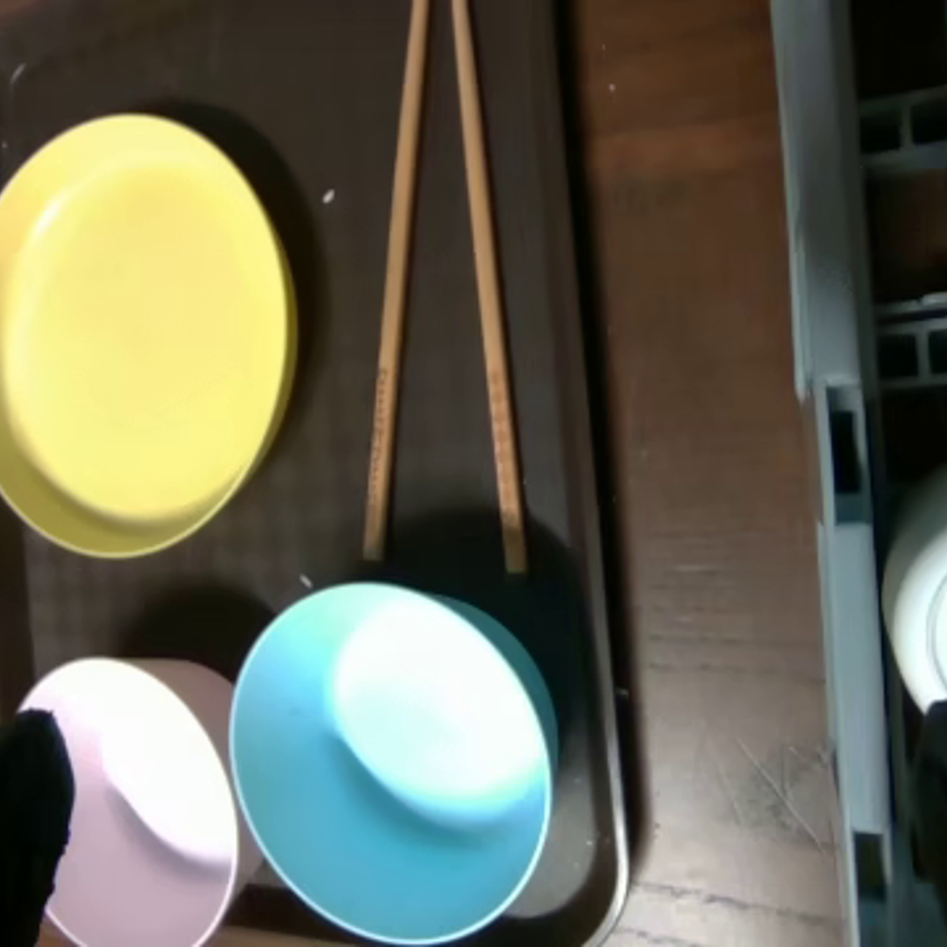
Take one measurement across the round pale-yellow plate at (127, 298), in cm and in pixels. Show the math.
True size ~ 18.4 cm
Edges: (126, 117), (126, 556)
Size in the image = 556 - 117 = 439 px
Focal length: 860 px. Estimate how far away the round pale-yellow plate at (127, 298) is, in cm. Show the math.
Distance from the camera = focal length * true size / size in the image = 860 * 18.4 / 439 = 36.0 cm
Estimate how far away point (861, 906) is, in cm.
18.2
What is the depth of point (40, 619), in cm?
40.4
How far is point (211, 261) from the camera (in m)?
0.356
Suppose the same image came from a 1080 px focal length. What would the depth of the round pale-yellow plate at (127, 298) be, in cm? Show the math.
Distance from the camera = focal length * true size / size in the image = 1080 * 18.4 / 439 = 45.3 cm
